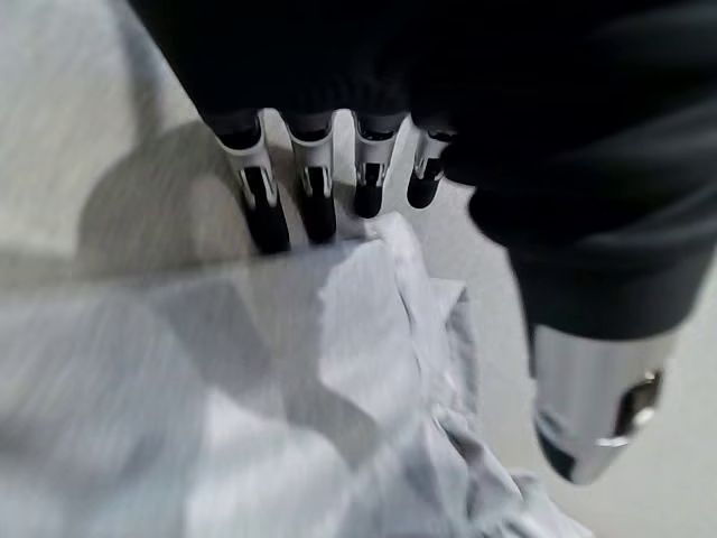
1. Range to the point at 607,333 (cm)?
about 6.8 cm
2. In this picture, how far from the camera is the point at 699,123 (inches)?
about 1.8 in
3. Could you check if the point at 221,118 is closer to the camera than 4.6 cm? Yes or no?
no
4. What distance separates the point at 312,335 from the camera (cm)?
about 15.5 cm
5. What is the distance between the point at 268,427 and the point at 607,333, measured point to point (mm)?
about 118 mm
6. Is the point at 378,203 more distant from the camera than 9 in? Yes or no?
no
